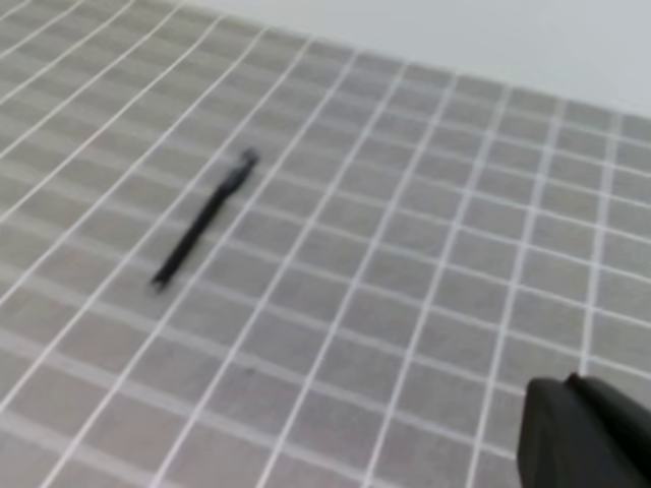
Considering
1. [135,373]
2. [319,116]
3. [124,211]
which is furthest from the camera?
[319,116]

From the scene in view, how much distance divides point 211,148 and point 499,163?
0.800ft

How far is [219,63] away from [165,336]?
0.31 metres

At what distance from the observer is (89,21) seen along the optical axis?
24.22 inches

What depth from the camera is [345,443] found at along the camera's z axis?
0.35 metres

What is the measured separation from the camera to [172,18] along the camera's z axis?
0.63 m

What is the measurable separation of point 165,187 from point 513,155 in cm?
29.5

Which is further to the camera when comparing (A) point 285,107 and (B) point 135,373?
(A) point 285,107

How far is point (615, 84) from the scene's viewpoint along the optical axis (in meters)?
0.58

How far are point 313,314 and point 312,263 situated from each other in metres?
0.04

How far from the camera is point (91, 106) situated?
0.53 m

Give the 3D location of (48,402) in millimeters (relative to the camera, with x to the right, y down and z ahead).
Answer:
(-150, 79, 350)

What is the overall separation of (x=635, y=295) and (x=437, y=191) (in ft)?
0.53

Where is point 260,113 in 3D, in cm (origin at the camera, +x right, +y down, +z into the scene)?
(-4.8, -13.1, 54.5)

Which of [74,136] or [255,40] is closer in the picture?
[74,136]

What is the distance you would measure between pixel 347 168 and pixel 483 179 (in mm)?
114

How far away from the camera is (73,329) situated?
0.38 metres

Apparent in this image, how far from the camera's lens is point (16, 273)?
0.41 m

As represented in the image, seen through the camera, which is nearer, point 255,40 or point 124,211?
point 124,211

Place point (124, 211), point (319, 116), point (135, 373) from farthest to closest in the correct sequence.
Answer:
1. point (319, 116)
2. point (124, 211)
3. point (135, 373)

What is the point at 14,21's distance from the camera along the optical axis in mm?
603

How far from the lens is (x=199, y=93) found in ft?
1.82

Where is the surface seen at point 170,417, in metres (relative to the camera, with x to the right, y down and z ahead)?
(-0.082, 0.087, 0.350)
